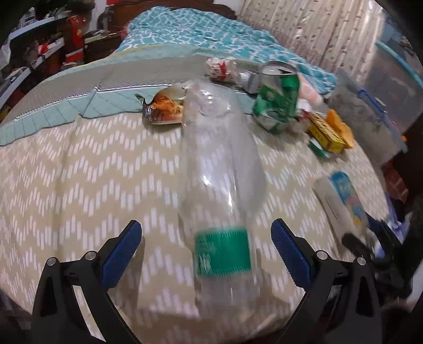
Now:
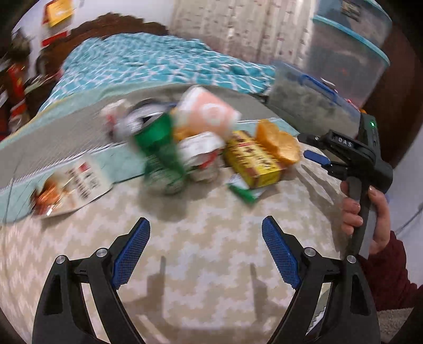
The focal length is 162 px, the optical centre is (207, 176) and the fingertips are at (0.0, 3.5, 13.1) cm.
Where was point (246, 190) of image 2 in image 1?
[321, 150]
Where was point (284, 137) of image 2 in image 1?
[345, 127]
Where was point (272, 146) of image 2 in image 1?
[338, 129]
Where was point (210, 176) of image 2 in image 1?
[300, 131]
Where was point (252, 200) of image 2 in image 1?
[323, 159]
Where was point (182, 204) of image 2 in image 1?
[280, 142]
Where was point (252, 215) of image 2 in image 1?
[323, 169]
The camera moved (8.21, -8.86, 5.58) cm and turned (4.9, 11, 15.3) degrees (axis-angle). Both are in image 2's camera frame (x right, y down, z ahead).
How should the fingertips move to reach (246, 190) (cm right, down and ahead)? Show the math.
Match in image 1: (321, 150)
Lens distortion: too large to triangulate
Depth ≈ 20.9 cm
Right of the camera ≈ 5.2 cm
Down from the camera ≈ 1.8 cm
From the fingertips = (right, down, depth) − fingertips = (5.2, 1.8, 20.9) − (0.0, 3.5, 13.1) = (5.2, -1.7, 7.8) cm
Between the fingers? no
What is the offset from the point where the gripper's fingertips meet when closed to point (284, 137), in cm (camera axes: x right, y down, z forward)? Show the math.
Match in image 1: (345, 127)
Lens distortion: too large to triangulate
Depth ≈ 25.8 cm
Right of the camera ≈ 13.6 cm
Down from the camera ≈ -6.9 cm
From the fingertips = (right, down, depth) − fingertips = (13.6, -6.9, 25.8) − (0.0, 3.5, 13.1) = (13.6, -10.4, 12.7) cm
Between the fingers? no
